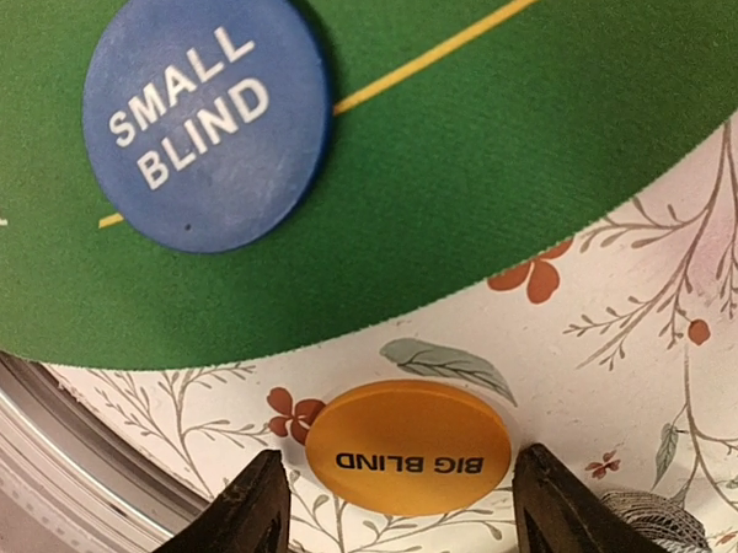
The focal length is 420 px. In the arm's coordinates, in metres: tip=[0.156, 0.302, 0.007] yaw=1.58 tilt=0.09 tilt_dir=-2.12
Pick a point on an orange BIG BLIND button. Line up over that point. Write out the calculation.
Orange BIG BLIND button: at (400, 447)
Spot straight below the gripper: (401, 469)
Offset right in the picture ≈ 0.000 m
Offset up in the picture ≈ 0.010 m
Picture right, in the arm's axes = (cos(yaw), sin(yaw)) = (cos(1.58), sin(1.58)) = (-0.009, 1.000)
Picture up, in the arm's axes = (-sin(yaw), cos(yaw)) = (-1.000, -0.009)
Move = offset right * picture right + offset up * picture up = 0.000 * (-0.009, 1.000) + 0.010 * (-1.000, -0.009) = (-0.010, 0.000) m
Target = tip + move = (0.156, 0.302) + (-0.010, 0.000) = (0.146, 0.302) m
Length of the move = sqrt((-0.010)^2 + 0.000^2) = 0.010 m
Lined up to begin with (within 0.02 m)? 0.010 < 0.02, so yes
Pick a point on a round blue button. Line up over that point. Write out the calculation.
Round blue button: at (206, 113)
Spot straight below the gripper: (401, 469)
Offset right in the picture ≈ -0.028 m
Offset up in the picture ≈ 0.082 m
Picture right, in the arm's axes = (cos(yaw), sin(yaw)) = (cos(1.58), sin(1.58)) = (-0.009, 1.000)
Picture up, in the arm's axes = (-sin(yaw), cos(yaw)) = (-1.000, -0.009)
Move = offset right * picture right + offset up * picture up = -0.028 * (-0.009, 1.000) + 0.082 * (-1.000, -0.009) = (-0.082, -0.029) m
Target = tip + move = (0.156, 0.302) + (-0.082, -0.029) = (0.074, 0.273) m
Length of the move = sqrt((-0.082)^2 + (-0.029)^2) = 0.087 m
Lined up to begin with (within 0.02 m)? 0.087 >= 0.02, so no
